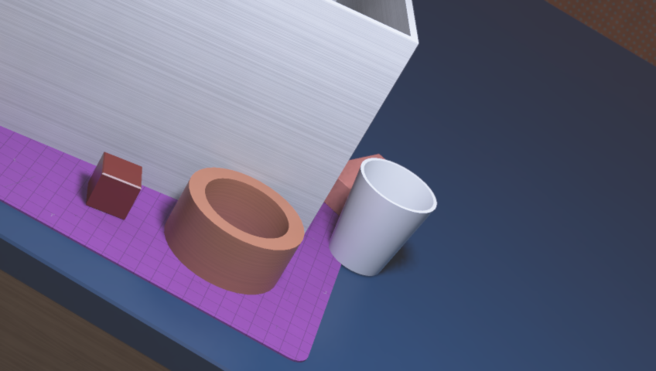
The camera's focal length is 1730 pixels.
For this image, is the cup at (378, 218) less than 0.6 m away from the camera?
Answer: No.
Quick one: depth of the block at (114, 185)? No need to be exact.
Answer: 1.4 m.
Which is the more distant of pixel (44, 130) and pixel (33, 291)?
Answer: Pixel (33, 291).
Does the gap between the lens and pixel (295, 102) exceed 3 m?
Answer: No.
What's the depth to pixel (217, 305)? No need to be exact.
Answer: 1.4 m.
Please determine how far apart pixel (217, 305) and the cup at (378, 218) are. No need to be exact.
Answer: 0.2 m.
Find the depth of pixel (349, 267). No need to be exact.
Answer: 1.5 m.
